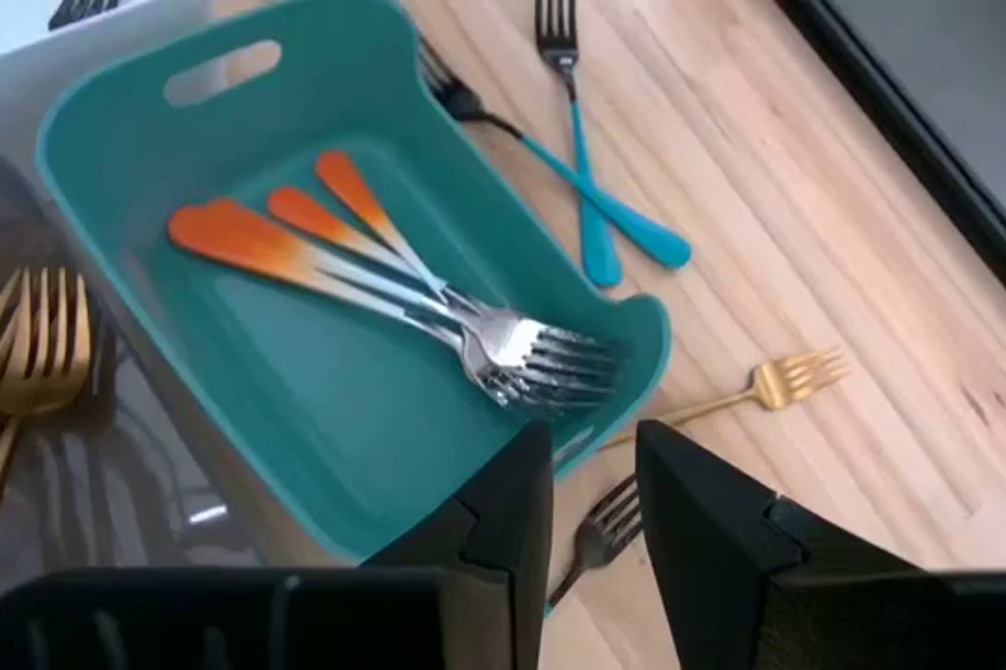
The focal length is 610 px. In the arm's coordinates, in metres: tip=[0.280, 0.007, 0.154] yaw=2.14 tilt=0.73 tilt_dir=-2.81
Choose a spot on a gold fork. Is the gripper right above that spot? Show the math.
Gold fork: pixel (787, 378)
Where the gripper would land: (488, 510)
Offset right in the picture ≈ 0.159 m
Offset up in the picture ≈ 0.072 m
Picture right, in the arm's axes = (cos(yaw), sin(yaw)) = (cos(2.14), sin(2.14)) = (-0.539, 0.842)
Picture up, in the arm's axes = (-sin(yaw), cos(yaw)) = (-0.842, -0.539)
Move = offset right × picture right + offset up × picture up = 0.159 × (-0.539, 0.842) + 0.072 × (-0.842, -0.539) = (-0.146, 0.095) m
Goal = tip + move = (0.280, 0.007) + (-0.146, 0.095) = (0.134, 0.102) m
Length of the move = √((-0.146)² + 0.095²) = 0.174 m
Lined up (within 0.02 m)? 0.174 ≥ 0.02, so no
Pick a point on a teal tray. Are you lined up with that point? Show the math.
Teal tray: pixel (339, 399)
Where the gripper would land: (488, 510)
Offset right in the picture ≈ -0.068 m
Offset up in the picture ≈ 0.044 m
Picture right, in the arm's axes = (cos(yaw), sin(yaw)) = (cos(2.14), sin(2.14)) = (-0.539, 0.842)
Picture up, in the arm's axes = (-sin(yaw), cos(yaw)) = (-0.842, -0.539)
Move = offset right × picture right + offset up × picture up = -0.068 × (-0.539, 0.842) + 0.044 × (-0.842, -0.539) = (0.000, -0.081) m
Goal = tip + move = (0.280, 0.007) + (0.000, -0.081) = (0.280, -0.074) m
Length of the move = √(0.000² + (-0.081)²) = 0.081 m
Lined up (within 0.02 m)? 0.081 ≥ 0.02, so no
